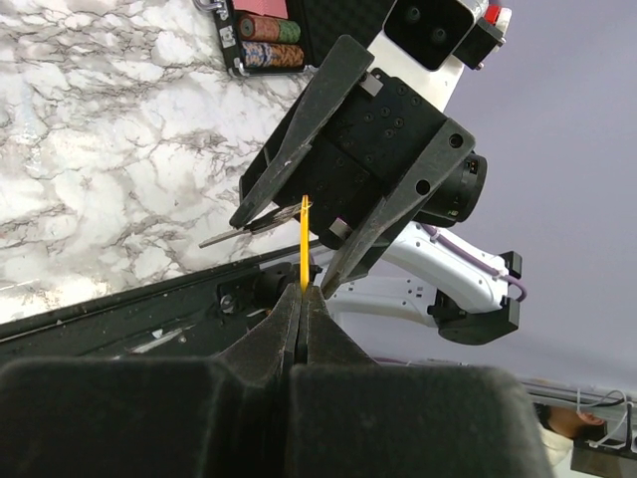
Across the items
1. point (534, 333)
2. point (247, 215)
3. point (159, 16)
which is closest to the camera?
point (247, 215)

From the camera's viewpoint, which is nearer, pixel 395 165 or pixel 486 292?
pixel 395 165

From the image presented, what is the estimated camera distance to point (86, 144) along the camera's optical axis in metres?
0.47

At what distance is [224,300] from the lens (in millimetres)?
649

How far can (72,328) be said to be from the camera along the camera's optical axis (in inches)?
17.89

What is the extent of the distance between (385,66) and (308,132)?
0.08m

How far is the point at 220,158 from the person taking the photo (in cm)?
64.8

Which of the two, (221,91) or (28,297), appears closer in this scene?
(28,297)

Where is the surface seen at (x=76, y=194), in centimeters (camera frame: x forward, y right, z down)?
(45.6, -29.0, -5.8)

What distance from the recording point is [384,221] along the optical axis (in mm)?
190

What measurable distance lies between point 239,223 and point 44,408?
0.453ft

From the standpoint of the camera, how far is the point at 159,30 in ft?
1.80

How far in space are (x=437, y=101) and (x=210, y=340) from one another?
0.53 metres

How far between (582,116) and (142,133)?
2.322 feet

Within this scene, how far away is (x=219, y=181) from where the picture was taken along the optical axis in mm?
649

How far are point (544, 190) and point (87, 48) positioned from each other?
2.458 ft

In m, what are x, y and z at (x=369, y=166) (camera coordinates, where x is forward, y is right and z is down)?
(0.225, 0.028, -0.044)

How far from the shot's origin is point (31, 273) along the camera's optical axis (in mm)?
419

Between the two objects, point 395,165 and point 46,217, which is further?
point 46,217

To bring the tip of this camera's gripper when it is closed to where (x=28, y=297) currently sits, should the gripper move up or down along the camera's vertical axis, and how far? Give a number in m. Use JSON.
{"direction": "down", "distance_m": 0.039}

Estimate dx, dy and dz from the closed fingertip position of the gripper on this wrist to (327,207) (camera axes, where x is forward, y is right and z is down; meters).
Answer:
(0.086, 0.010, -0.040)

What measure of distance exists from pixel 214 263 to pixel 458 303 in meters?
0.39

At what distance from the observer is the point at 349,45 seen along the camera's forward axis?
20.1 cm

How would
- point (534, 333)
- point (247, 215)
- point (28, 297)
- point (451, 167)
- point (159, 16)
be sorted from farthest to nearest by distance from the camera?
point (534, 333) → point (159, 16) → point (28, 297) → point (451, 167) → point (247, 215)

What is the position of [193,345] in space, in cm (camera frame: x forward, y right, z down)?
(60.3, -19.8, 15.7)

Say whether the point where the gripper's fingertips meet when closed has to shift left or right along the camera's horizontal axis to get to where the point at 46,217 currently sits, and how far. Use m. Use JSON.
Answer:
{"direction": "left", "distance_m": 0.300}

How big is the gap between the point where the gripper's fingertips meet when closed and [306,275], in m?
0.01
